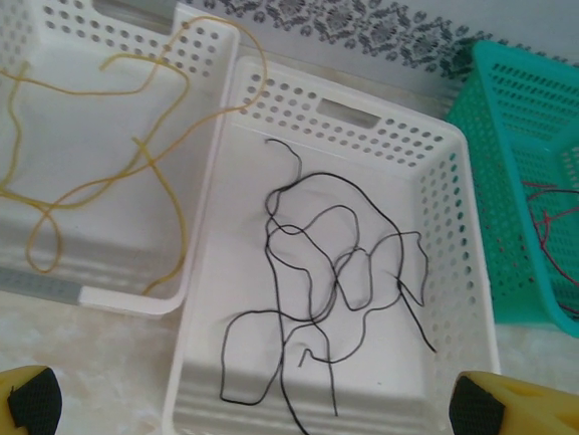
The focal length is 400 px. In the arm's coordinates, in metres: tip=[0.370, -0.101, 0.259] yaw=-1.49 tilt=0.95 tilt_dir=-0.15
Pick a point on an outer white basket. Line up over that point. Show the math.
Outer white basket: pixel (120, 240)
Going straight down, the gripper lands at: (168, 418)
Offset right in the image ~ -0.047 m
Offset up in the image ~ 0.147 m
Image right, in the arm's axes = (cos(yaw), sin(yaw)) = (cos(-1.49), sin(-1.49)) = (0.081, -0.997)
Image up, in the arm's axes = (-sin(yaw), cos(yaw)) = (0.997, 0.081)
Move = offset right * image right + offset up * image up = -0.047 * (0.081, -0.997) + 0.147 * (0.997, 0.081) = (0.143, 0.059) m
New position = tip + move = (0.370, -0.101) + (0.143, 0.059) = (0.513, -0.042) m
Distance to move = sqrt(0.143**2 + 0.059**2) = 0.155 m
Lined up before moving (within 0.02 m)? 0.155 >= 0.02, so no
